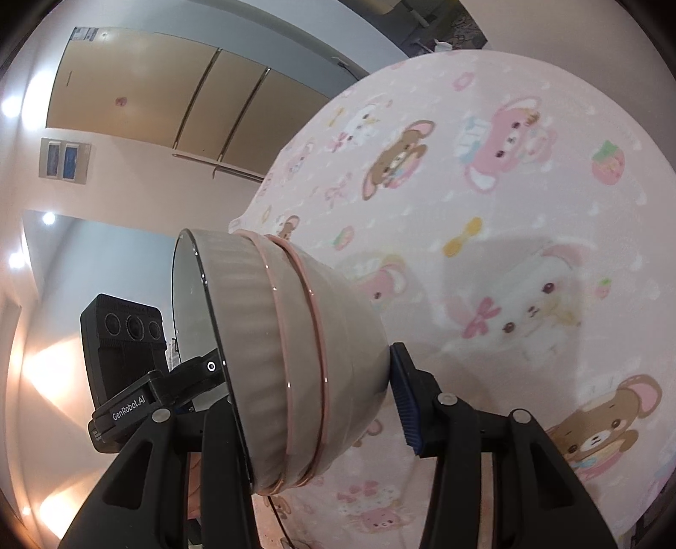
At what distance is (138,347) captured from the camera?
15.9 cm

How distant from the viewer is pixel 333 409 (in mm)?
75

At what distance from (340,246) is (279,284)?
19.0 centimetres

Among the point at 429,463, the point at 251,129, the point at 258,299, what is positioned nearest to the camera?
the point at 258,299

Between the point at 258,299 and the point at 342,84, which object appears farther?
the point at 342,84

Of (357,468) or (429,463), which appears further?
(357,468)

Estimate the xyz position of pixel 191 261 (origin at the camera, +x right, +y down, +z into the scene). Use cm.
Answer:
(-7.4, -0.7, 11.7)

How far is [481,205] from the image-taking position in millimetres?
155

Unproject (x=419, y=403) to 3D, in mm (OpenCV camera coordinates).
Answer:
(27, 42, 76)

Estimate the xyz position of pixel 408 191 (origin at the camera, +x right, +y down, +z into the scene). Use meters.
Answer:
(0.059, -0.070, 0.206)

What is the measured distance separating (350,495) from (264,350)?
0.752ft

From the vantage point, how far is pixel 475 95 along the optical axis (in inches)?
6.34

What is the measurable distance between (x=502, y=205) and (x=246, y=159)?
127.3 centimetres

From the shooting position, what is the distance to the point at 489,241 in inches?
5.83

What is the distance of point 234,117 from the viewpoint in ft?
3.186

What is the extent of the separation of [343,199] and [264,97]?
41.05 inches

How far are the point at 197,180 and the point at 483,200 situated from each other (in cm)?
183.6

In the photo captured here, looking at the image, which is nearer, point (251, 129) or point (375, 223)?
point (375, 223)

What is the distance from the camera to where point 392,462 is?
0.166m

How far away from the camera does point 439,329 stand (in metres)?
0.166

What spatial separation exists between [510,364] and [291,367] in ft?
0.426

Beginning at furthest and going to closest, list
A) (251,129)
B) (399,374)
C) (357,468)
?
(251,129) > (357,468) > (399,374)

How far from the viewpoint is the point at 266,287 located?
2.89 inches
